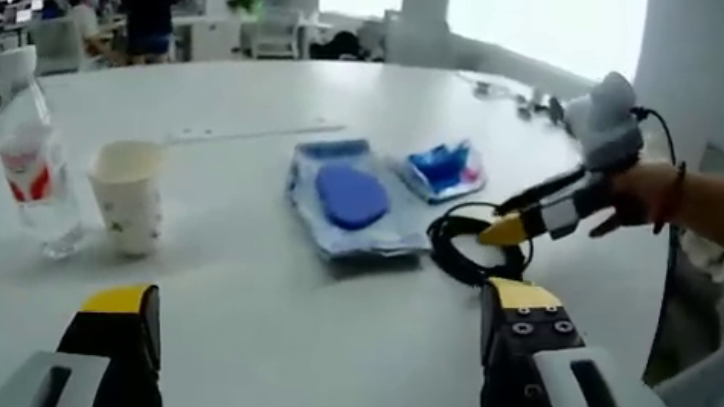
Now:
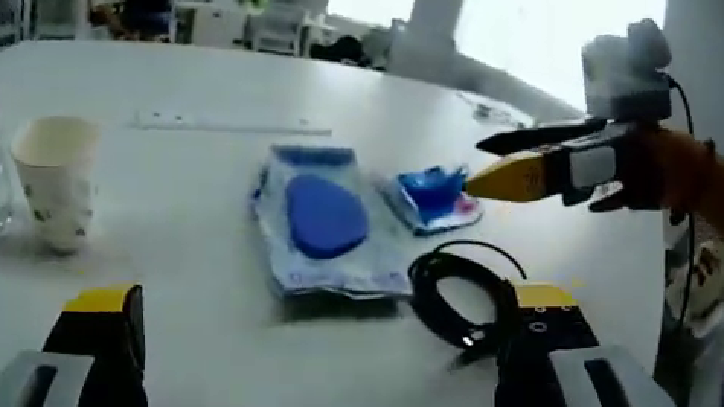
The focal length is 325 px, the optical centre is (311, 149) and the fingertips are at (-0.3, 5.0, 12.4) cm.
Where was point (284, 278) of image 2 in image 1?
[328, 247]
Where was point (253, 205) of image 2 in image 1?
[291, 195]
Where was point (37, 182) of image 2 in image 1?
[117, 197]
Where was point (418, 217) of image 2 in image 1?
[429, 189]
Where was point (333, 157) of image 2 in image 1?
[350, 148]
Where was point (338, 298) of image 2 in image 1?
[373, 256]
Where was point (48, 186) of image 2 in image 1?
[130, 199]
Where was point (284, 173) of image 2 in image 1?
[312, 166]
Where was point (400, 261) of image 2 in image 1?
[418, 224]
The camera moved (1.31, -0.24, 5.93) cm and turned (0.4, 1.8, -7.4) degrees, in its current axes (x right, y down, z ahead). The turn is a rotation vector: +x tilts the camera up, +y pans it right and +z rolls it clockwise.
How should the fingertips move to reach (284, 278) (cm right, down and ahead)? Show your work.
Match in image 1: (328, 247)
Lens distortion: too large to triangulate
Depth ≈ 20.3 cm
Right of the camera ≈ -1.8 cm
Down from the camera ≈ 8.6 cm
From the fingertips = (right, down, depth) − fingertips = (-1.8, 8.6, 20.3) − (-0.3, 5.0, 12.4) = (-1.5, 3.6, 7.9) cm
Between the fingers? no
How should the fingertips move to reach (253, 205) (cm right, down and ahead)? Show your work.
Match in image 1: (291, 195)
Lens distortion: small
Without the rotation = (291, 195) rotated by (-0.4, -1.8, 7.4) degrees = (275, 194)
Shift in x = 275 − 253 = 22 px
Pixels from centre = 275 − 311 = -36 px
Depth = (focal length × move right − pixels from centre × move ahead) / shift = (325 × 1.31 − (-36) × 5.93) / 22 = (425.75 − (-213.48)) / 22 = 639.23 / 22 = 29.1 cm
Right of the camera ≈ -5.3 cm
Down from the camera ≈ 5.1 cm
From the fingertips = (right, down, depth) − fingertips = (-5.3, 5.1, 29.1) − (-0.3, 5.0, 12.4) = (-5.0, 0.1, 16.7) cm
Between the fingers? no
